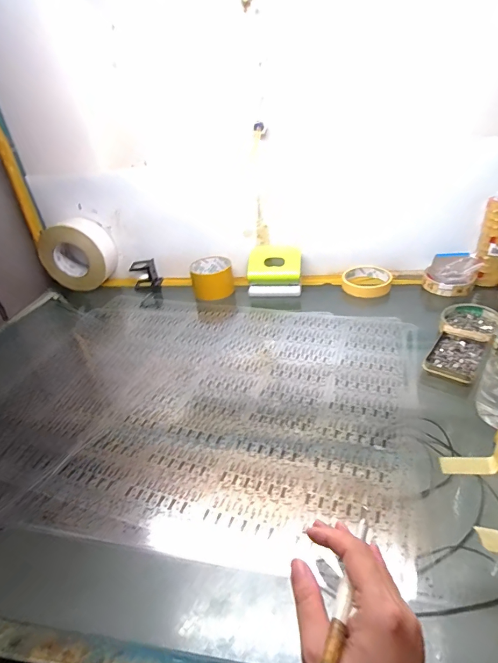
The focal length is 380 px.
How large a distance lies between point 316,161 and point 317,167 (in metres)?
0.013

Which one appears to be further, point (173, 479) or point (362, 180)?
point (362, 180)

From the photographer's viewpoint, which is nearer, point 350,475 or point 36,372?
point 350,475

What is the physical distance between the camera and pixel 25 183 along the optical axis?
0.789 meters

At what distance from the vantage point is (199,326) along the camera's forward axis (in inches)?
26.49

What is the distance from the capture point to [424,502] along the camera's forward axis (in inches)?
21.09

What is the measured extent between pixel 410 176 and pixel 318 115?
0.889 ft

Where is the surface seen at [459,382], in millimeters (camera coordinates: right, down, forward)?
(263, 64, 479)

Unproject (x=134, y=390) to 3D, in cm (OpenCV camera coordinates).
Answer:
(-16.1, 8.2, 53.6)

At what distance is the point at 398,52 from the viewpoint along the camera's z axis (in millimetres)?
796

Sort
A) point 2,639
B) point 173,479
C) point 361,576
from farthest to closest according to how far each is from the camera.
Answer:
point 173,479 → point 2,639 → point 361,576

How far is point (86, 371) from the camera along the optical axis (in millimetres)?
597

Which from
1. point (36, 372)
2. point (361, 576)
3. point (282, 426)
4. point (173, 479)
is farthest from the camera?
point (36, 372)

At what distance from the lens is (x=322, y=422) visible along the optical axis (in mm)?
453

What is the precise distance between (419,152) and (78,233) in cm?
79.5

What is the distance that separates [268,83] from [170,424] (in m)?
0.699

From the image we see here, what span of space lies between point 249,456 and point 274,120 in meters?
0.720

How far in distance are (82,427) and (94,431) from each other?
0.020 m

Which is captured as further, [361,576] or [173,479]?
[173,479]

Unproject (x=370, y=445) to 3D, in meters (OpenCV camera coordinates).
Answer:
(0.134, 0.125, 0.420)

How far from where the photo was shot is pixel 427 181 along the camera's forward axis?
92.8 cm

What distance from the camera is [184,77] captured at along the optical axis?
31.34 inches

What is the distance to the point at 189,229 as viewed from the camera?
0.919 m
